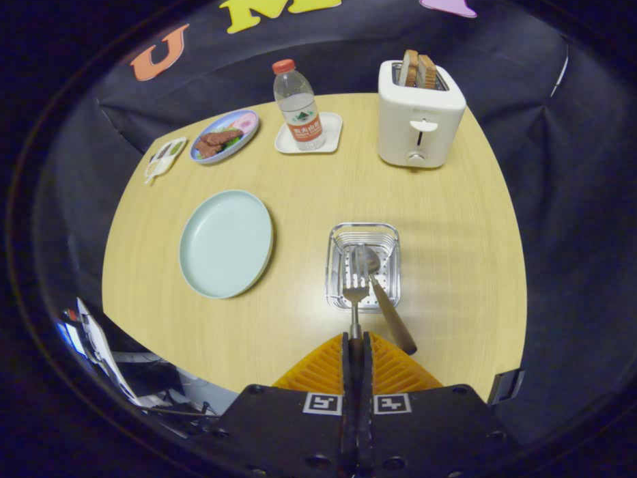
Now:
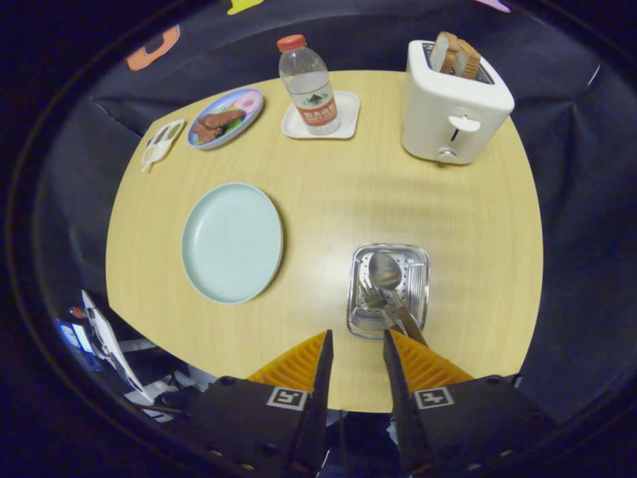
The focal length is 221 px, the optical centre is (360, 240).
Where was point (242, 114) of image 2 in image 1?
[240, 133]
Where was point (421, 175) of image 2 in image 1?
[396, 181]
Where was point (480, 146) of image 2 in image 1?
[446, 148]
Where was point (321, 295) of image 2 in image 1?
[306, 288]
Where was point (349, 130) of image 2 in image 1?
[333, 145]
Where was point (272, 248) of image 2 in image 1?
[263, 247]
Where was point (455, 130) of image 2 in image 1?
[419, 134]
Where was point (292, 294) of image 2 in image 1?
[279, 290]
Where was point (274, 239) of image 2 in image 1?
[264, 239]
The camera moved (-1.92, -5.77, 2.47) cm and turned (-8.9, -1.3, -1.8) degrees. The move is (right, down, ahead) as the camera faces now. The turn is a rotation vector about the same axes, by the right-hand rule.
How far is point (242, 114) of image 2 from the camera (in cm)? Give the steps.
Match in image 1: (240, 133)
Lens distortion: too large to triangulate
Depth by eye ≈ 34.3 cm
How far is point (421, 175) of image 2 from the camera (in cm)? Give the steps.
Match in image 1: (396, 181)
Lens distortion: too large to triangulate
Depth by eye ≈ 32.4 cm
